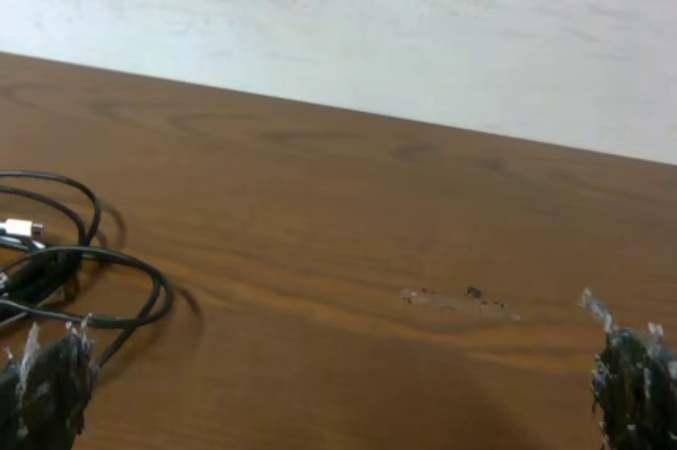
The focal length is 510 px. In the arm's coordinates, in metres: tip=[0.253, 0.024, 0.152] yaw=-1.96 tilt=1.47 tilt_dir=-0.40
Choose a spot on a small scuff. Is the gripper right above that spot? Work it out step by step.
Small scuff: pixel (462, 304)
Where the gripper would land: below the picture
Error right in the picture: about 0.101 m
Error up in the picture: about 0.204 m
Picture right, in the arm's axes = (cos(yaw), sin(yaw)) = (cos(-1.96), sin(-1.96)) = (-0.379, -0.925)
Picture up, in the arm's axes = (-sin(yaw), cos(yaw)) = (0.925, -0.379)
Move = error right * picture right + error up * picture up = 0.101 * (-0.379, -0.925) + 0.204 * (0.925, -0.379) = (0.150, -0.171) m
Goal = tip + move = (0.253, 0.024) + (0.150, -0.171) = (0.403, -0.147) m
Length of the move = sqrt(0.150^2 + (-0.171)^2) = 0.227 m
Lined up (within 0.02 m)? 0.227 >= 0.02, so no
